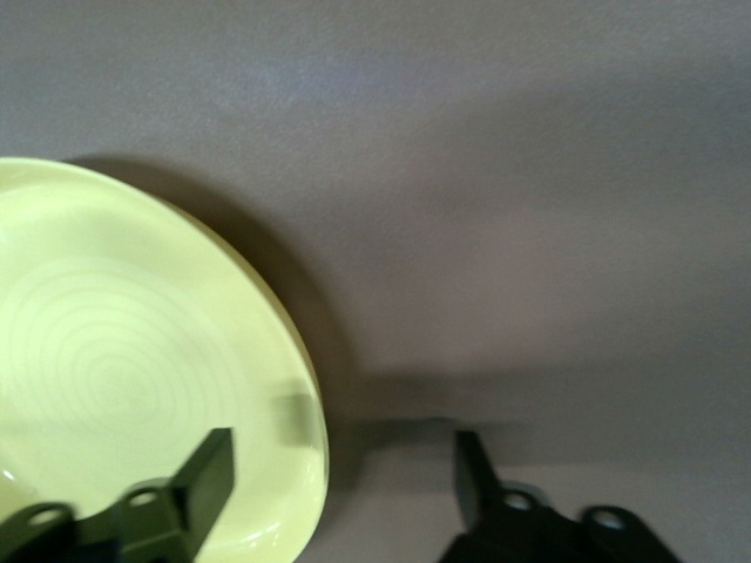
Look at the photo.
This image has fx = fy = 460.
Query: What's the left/right, up/down, in/out move that gets the jaws onto the yellow plate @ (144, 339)? (Unit: cm)
Result: left 7.3 cm; up 3.9 cm; forward 0.5 cm
